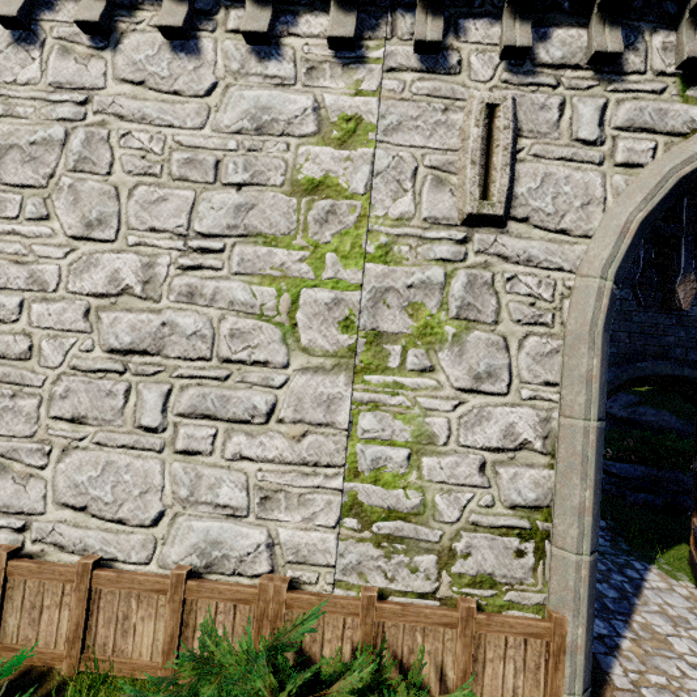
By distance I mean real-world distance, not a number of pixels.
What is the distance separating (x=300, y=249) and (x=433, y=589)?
4007mm

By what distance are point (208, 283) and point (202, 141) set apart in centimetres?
169

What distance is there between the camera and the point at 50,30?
5171 mm

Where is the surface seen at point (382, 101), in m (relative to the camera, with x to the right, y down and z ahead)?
(0.41, -2.89, 4.73)

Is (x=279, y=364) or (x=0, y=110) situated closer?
(x=279, y=364)

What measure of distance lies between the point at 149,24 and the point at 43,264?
3172 millimetres

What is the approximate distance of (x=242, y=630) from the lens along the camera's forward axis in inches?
181

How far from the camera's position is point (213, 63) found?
4.97m

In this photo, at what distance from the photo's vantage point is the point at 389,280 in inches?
184

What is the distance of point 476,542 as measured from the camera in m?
4.52

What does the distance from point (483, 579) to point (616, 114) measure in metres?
5.39

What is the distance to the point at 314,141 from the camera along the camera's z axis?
483 centimetres

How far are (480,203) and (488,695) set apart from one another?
511 centimetres

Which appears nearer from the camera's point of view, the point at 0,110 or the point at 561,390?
the point at 561,390

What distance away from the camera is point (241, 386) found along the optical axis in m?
4.84

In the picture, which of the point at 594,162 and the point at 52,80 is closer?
the point at 594,162

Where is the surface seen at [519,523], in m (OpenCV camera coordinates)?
(1.85, 1.87, 4.48)

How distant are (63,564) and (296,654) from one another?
268 cm

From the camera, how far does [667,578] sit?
301 inches

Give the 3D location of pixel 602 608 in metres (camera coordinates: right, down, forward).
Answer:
(3.99, 4.06, 6.52)

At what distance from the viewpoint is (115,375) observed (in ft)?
16.3
